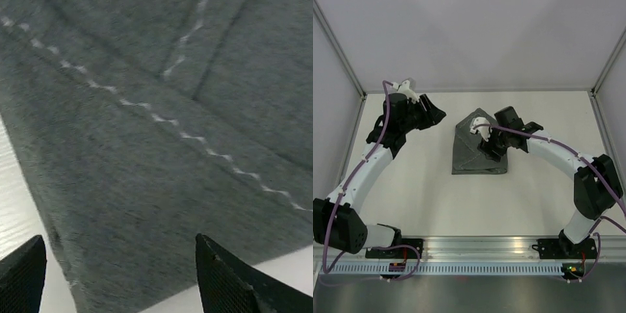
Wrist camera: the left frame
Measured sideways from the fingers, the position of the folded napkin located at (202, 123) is 0.053 m to the right.
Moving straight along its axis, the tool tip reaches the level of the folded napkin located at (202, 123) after 0.108 m.
